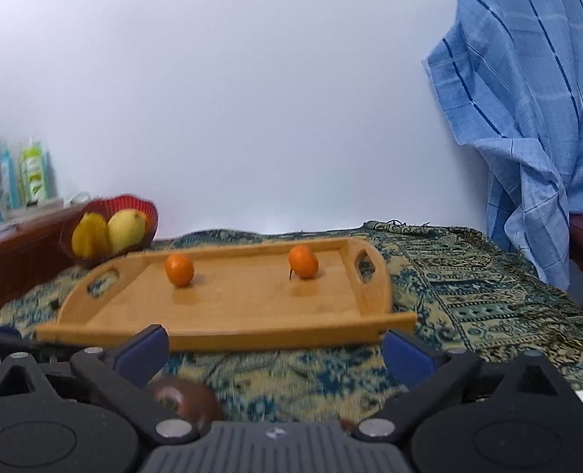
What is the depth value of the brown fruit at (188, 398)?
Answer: About 19.5 cm.
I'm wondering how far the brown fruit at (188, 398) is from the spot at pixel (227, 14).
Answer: Around 84.5 cm.
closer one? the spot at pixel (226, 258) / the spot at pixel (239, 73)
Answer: Going with the spot at pixel (226, 258).
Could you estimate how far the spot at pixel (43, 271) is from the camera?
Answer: Looks like 60.8 cm.
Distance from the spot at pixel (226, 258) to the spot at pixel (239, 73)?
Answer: Estimated: 48.4 cm.
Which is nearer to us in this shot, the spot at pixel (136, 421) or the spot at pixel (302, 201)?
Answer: The spot at pixel (136, 421) is closer.
